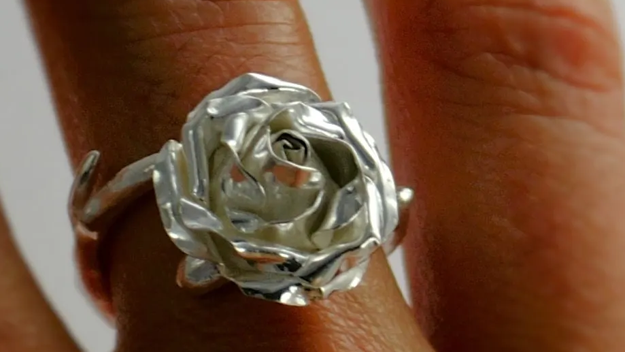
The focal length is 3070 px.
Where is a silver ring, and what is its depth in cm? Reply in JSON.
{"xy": [254, 197], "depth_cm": 19.5}
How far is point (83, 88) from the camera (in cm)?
21.2
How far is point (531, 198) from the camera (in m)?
0.217
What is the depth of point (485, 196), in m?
0.217
